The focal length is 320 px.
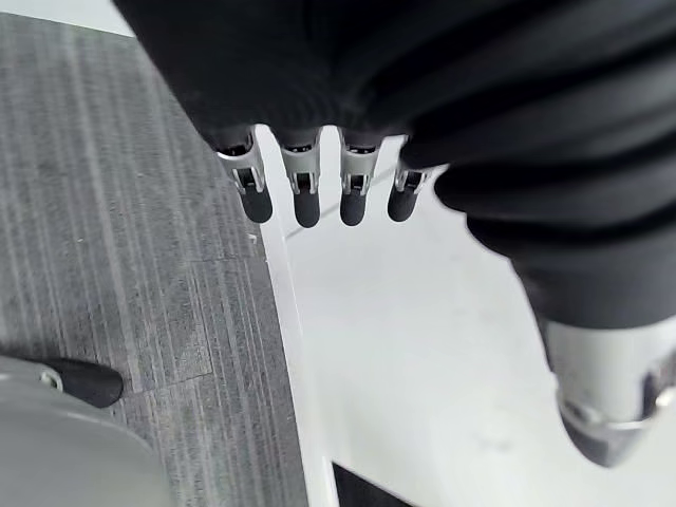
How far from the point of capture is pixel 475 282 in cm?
28.5

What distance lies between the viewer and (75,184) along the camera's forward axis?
20.42 inches

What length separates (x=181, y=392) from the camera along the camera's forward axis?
0.55m

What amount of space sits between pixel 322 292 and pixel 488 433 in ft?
0.97

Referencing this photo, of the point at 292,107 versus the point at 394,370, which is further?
the point at 394,370

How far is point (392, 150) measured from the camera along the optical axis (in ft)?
1.14

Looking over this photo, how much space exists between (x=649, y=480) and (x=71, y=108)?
82.0 centimetres

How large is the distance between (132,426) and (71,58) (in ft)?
2.00

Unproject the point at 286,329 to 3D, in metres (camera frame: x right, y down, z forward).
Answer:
(-0.121, 0.142, 0.649)

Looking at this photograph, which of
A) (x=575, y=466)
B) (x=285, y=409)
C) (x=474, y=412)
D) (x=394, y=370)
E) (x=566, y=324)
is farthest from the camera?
(x=285, y=409)

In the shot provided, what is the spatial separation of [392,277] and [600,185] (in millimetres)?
318

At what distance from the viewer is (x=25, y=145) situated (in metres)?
0.49

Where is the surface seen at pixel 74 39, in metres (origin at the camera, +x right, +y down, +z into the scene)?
(-0.457, -0.367, 0.536)

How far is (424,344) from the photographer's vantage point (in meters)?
0.34

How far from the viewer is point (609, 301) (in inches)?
2.65

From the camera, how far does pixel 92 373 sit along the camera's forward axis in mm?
470

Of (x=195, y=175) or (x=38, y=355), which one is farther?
(x=195, y=175)

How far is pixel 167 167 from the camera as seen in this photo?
0.60 metres

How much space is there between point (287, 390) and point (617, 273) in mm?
676

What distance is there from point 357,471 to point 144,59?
80.0 centimetres

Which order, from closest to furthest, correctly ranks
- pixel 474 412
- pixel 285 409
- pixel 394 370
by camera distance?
pixel 474 412 < pixel 394 370 < pixel 285 409

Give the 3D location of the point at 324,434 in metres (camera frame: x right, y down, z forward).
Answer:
(-0.038, 0.311, 0.564)

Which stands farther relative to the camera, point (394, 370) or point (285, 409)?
point (285, 409)
